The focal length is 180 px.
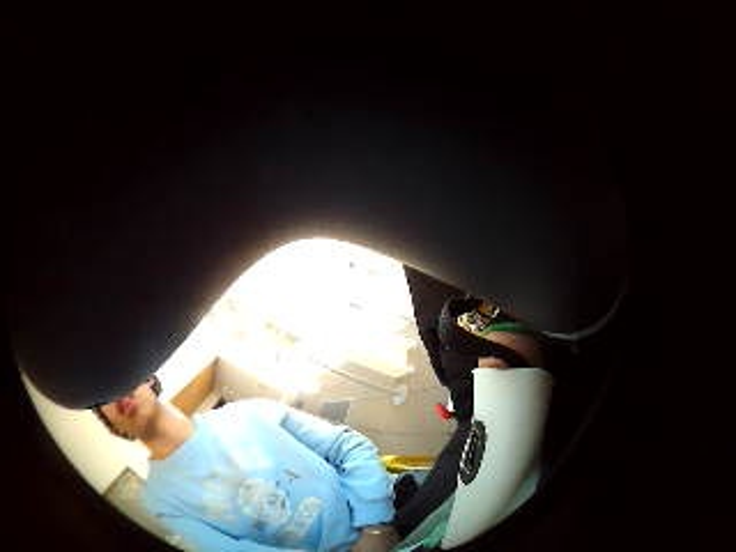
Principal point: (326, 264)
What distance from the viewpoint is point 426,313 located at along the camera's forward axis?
14.80 inches

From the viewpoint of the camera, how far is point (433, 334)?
36.6 cm

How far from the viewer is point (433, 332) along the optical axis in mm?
367

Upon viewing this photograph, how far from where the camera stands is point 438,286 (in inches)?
14.74

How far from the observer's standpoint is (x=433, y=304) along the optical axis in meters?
0.372
